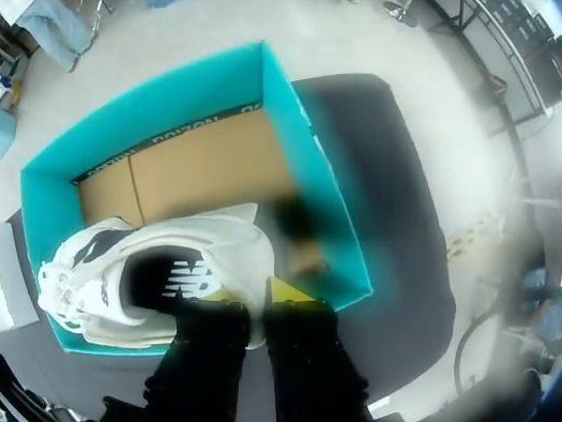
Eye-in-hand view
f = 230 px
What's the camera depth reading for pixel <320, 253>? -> That's 0.342 meters.
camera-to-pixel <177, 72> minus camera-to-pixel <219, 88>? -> Depth difference is -0.063 meters.
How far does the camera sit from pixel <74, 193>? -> Maybe 0.293 meters.
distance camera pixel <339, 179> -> That's 0.352 meters.
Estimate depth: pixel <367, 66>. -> Around 0.383 meters.
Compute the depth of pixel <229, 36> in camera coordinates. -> About 0.423 meters.
